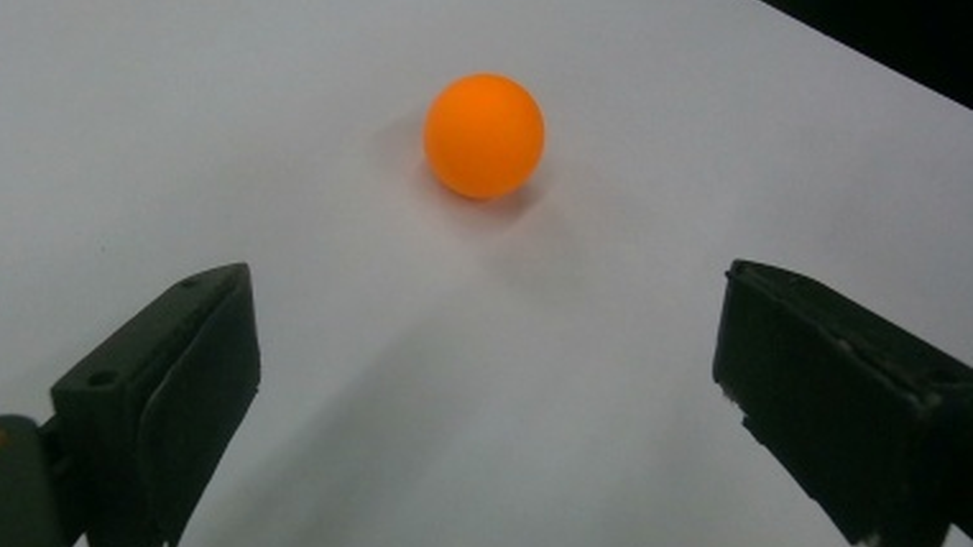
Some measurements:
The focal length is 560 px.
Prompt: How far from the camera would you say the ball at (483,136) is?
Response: roughly 16.7 cm

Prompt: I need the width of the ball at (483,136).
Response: roughly 3.9 cm

